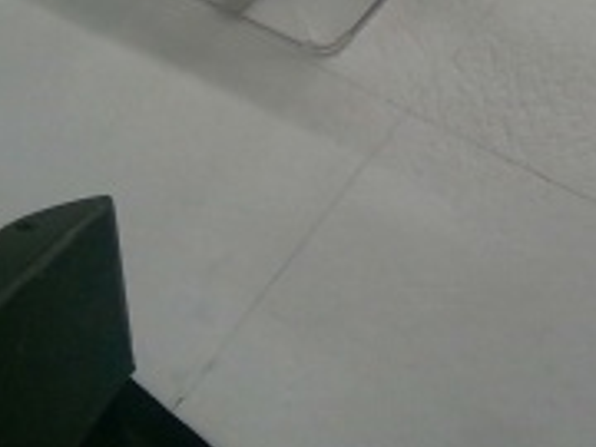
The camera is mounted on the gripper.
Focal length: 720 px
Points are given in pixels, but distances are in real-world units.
Operator: How much is the distance from the spot at (524, 153) to the spot at (498, 256)? A rough figure will do. Reply in plain English.
Robot: About 33 millimeters.
Operator: From where this photo was taken, how far away is the spot at (498, 256)? A rough figure will do. Reply in plain English.
Robot: Roughly 188 millimeters.
Operator: Where along the depth axis is the spot at (379, 24), counting from the camera? A rough figure will do. Reply in plain English.
Robot: 237 millimeters, roughly.
Operator: What's farther from the viewpoint: the spot at (541, 402) or the spot at (107, 263)? Reply in plain English.
Robot: It would be the spot at (541, 402).
